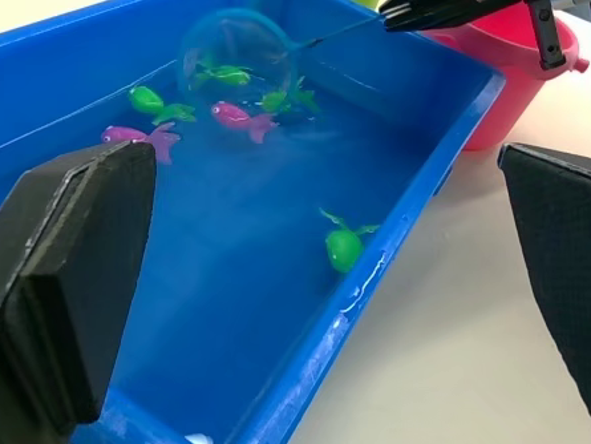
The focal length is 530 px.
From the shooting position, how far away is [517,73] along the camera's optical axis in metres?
0.312

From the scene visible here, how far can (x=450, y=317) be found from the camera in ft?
0.905

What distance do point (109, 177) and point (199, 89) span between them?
0.884 feet

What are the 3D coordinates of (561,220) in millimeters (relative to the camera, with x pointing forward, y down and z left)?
(79, 0, -41)

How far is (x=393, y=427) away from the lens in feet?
0.746

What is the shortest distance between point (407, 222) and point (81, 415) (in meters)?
0.157

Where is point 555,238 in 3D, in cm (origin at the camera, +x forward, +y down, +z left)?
(8.1, 0.3, -4.1)

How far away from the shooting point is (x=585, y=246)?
7.3 cm

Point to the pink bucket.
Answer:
(514, 67)

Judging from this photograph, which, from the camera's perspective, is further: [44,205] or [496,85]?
[496,85]

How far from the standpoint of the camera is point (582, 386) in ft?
0.255

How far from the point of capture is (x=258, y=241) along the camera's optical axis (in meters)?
0.263

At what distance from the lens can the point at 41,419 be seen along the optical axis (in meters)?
0.066

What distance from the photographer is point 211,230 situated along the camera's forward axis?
0.260 meters

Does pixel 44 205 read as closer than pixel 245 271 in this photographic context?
Yes

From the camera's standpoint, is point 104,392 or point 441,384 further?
point 441,384

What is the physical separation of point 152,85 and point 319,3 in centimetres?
12.2

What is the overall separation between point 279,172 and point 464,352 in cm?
13.7
